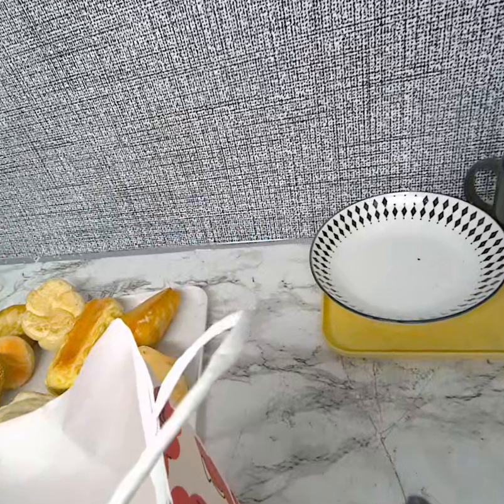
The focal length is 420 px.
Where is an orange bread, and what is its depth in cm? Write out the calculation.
Pixel: (95, 309)
Edges: (48, 387), (112, 298)
Apparent size = √((112 - 48)² + (387 - 298)²) = 110 px
True size ≈ 13.9 cm
Depth = focal length × true size / apparent size = 420 × 13.9 / 110 = 53.1 cm
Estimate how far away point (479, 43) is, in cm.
43.4
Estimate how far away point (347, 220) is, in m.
0.565
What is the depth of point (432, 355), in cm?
43.5
